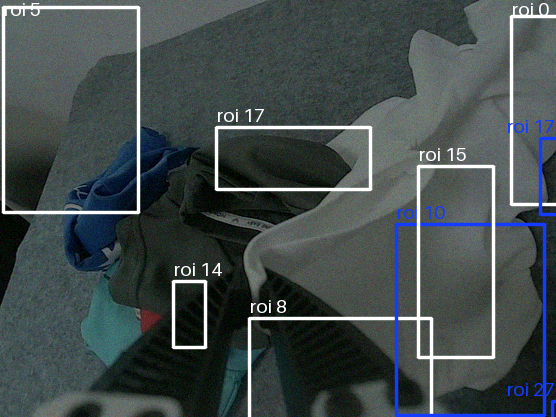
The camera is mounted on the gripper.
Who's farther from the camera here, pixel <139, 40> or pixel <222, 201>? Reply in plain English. Pixel <139, 40> is more distant.
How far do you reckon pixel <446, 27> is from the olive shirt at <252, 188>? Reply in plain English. Just about 25.3 cm.
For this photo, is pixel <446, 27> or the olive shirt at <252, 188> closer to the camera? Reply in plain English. The olive shirt at <252, 188> sits closer.
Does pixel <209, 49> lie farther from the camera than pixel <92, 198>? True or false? true
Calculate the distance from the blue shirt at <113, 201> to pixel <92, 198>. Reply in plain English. Just about 1.5 cm.
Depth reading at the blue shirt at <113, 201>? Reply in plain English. It's roughly 27.9 cm from the lens.
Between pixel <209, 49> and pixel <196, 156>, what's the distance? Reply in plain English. Looks like 27.3 cm.
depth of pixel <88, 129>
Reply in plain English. 54.6 cm, roughly.
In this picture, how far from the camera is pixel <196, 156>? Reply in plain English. Maybe 29.5 cm.
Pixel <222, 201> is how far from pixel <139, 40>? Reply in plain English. 42.2 cm
